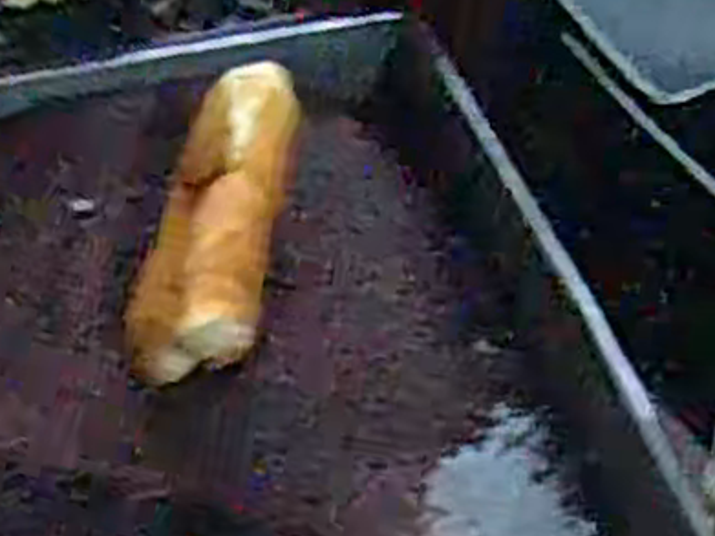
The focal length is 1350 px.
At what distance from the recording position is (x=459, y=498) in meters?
0.599

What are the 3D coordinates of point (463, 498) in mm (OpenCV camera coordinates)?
(47, 102, 599)

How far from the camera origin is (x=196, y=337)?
0.550 meters

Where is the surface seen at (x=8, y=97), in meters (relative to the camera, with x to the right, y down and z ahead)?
(-0.186, -0.091, 0.715)

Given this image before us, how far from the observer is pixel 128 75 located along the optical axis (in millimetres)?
727

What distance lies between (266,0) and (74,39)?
4.39 inches

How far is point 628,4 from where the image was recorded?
3.818ft

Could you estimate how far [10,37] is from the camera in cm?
72.7

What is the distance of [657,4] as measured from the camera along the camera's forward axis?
115.5 cm

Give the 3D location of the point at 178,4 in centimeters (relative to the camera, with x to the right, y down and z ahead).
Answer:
(-10.0, -14.6, 75.7)

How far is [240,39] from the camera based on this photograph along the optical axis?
74.2cm

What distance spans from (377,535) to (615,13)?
69.3 cm

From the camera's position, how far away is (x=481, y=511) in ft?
1.947

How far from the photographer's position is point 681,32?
3.781 feet

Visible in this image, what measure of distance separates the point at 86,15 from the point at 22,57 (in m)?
0.043
